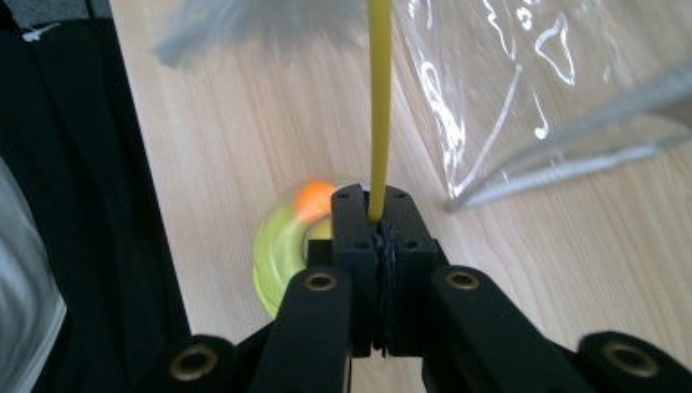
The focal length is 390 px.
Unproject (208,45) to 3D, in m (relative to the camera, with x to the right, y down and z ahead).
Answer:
(-0.109, -0.120, 0.305)

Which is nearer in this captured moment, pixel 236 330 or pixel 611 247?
pixel 236 330

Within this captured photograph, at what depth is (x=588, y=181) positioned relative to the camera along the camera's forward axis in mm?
328

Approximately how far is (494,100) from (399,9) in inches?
4.39

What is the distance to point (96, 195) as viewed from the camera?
1.166 ft

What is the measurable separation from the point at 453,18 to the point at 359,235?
0.311 m

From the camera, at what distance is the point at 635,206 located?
329mm

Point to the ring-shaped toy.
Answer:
(280, 244)

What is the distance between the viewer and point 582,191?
325mm

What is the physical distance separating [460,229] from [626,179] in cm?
15.5

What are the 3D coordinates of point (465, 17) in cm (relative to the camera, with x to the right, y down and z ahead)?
(10.4, -15.6, 33.9)

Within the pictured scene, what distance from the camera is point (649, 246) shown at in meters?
0.325

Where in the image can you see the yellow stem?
[379, 89]

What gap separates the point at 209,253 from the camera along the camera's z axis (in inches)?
10.95

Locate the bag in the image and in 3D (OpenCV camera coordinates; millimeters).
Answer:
(532,89), at (159, -92, 336)

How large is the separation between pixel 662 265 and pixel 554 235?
0.310 feet

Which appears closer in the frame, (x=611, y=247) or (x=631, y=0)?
(x=611, y=247)

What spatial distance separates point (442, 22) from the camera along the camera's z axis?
0.335 m

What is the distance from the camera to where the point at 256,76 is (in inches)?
12.03

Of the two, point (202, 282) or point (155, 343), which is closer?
point (202, 282)
